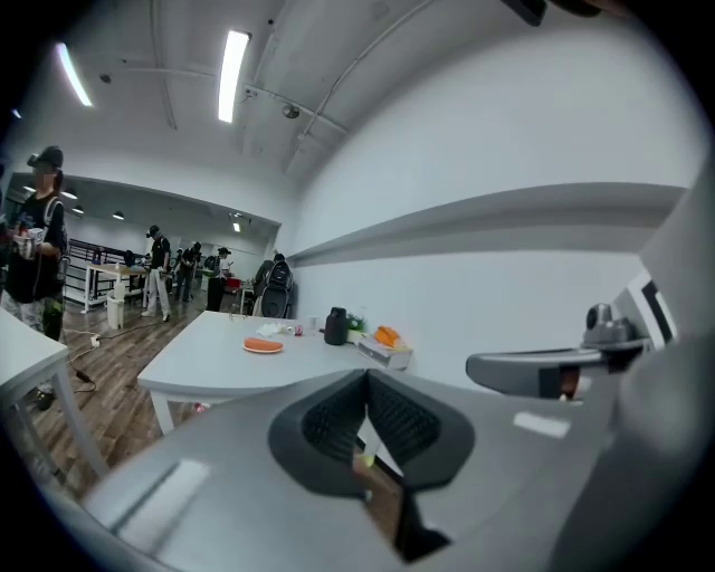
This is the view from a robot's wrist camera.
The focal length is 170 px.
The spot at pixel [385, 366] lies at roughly 69 centimeters from the camera.
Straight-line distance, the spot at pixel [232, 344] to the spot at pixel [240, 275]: 460 centimeters.
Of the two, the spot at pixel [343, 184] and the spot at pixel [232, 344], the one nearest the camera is the spot at pixel [232, 344].
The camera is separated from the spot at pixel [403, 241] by 94 centimeters.
